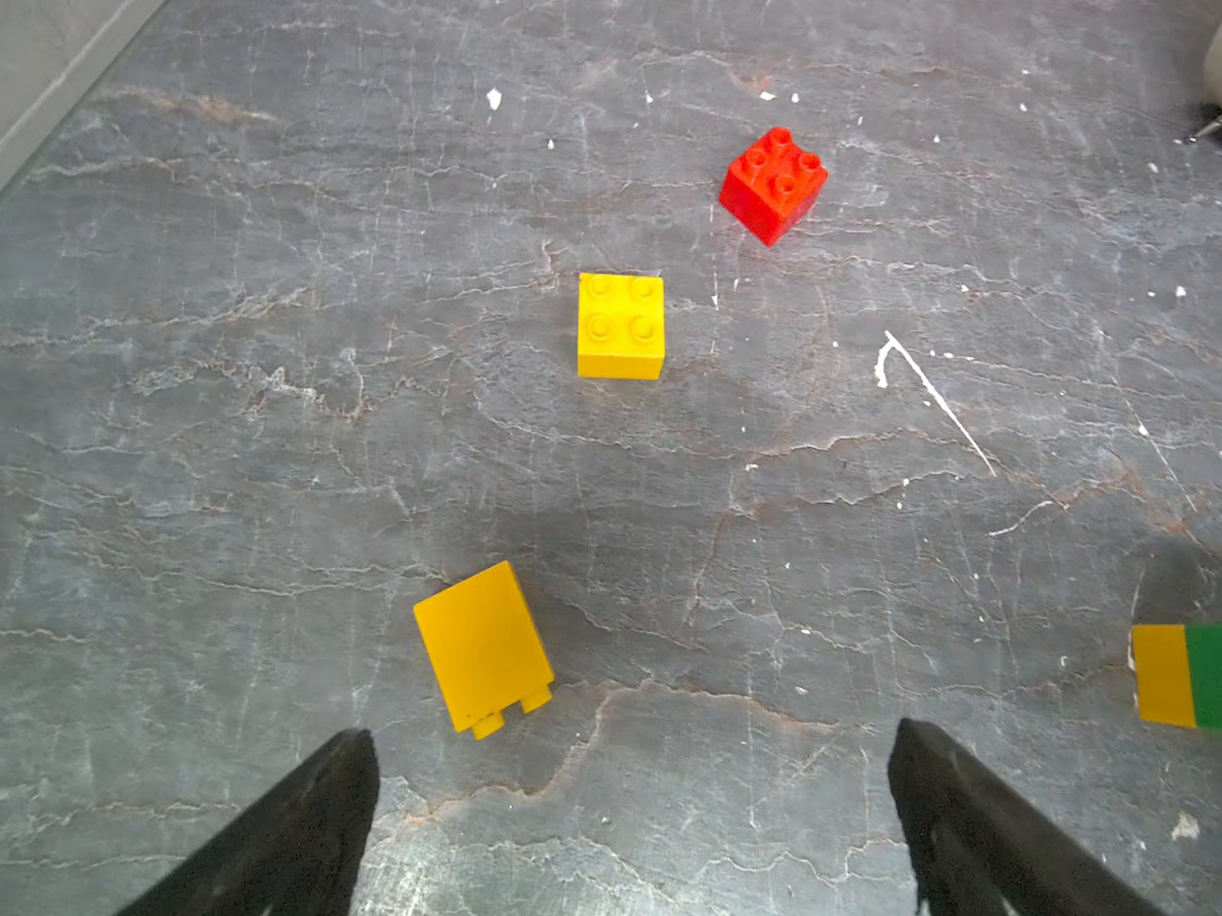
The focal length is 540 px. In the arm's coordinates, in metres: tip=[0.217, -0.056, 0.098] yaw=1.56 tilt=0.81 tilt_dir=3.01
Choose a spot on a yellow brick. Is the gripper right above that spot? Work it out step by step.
Yellow brick: at (617, 302)
Where the gripper would land: (600, 716)
Gap right in the picture ~ 0.002 m
Gap up in the picture ~ 0.134 m
Picture right, in the arm's axes = (cos(yaw), sin(yaw)) = (cos(1.56), sin(1.56)) = (0.011, 1.000)
Picture up, in the arm's axes = (-sin(yaw), cos(yaw)) = (-1.000, 0.011)
Move = gap right * picture right + gap up * picture up = 0.002 * (0.011, 1.000) + 0.134 * (-1.000, 0.011) = (-0.134, 0.003) m
Goal = tip + move = (0.217, -0.056) + (-0.134, 0.003) = (0.083, -0.053) m
Distance to move = sqrt((-0.134)**2 + 0.003**2) = 0.134 m
Lined up (within 0.02 m)? 0.134 >= 0.02, so no
